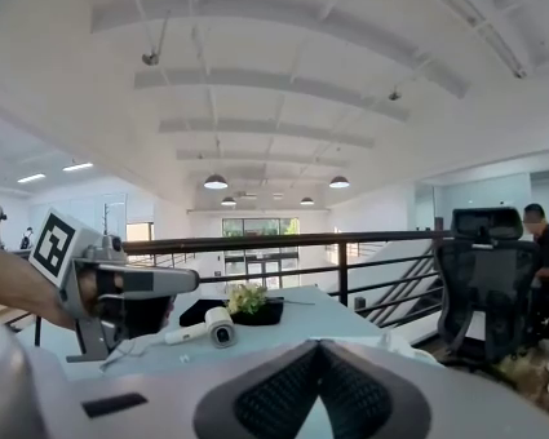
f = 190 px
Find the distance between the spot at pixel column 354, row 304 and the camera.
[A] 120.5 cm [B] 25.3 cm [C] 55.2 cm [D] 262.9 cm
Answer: [D] 262.9 cm
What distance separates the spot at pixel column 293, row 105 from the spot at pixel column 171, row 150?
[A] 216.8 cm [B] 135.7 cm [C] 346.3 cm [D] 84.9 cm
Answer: [C] 346.3 cm
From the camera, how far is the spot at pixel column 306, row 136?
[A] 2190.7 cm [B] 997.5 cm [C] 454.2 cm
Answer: [C] 454.2 cm
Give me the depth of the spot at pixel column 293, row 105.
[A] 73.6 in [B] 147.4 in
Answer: [B] 147.4 in
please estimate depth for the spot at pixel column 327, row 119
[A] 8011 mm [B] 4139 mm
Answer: [B] 4139 mm
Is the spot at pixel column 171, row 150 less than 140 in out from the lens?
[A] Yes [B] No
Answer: [B] No
